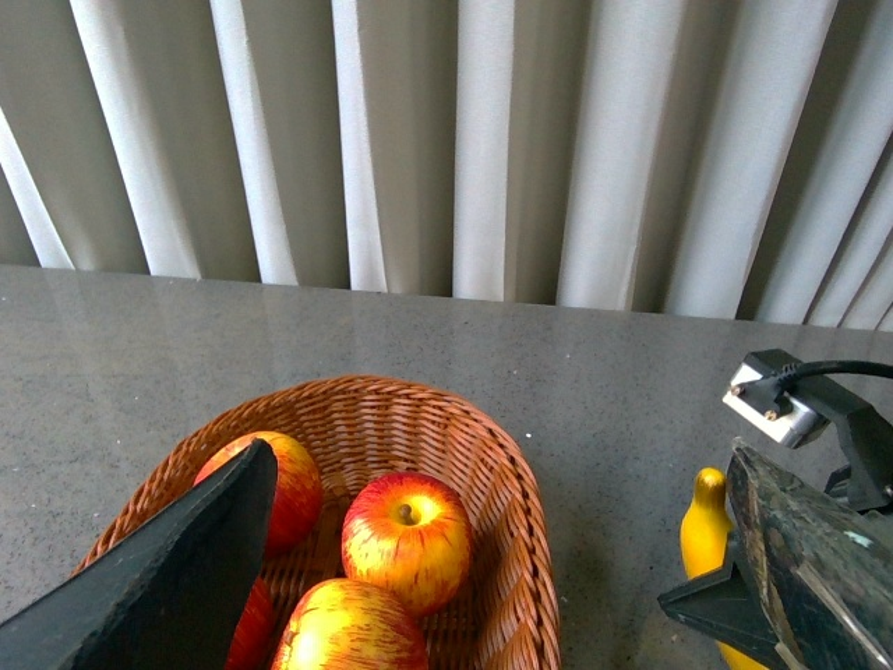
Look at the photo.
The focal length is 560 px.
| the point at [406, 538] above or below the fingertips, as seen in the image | Below. |
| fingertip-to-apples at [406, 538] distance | 0.19 metres. |
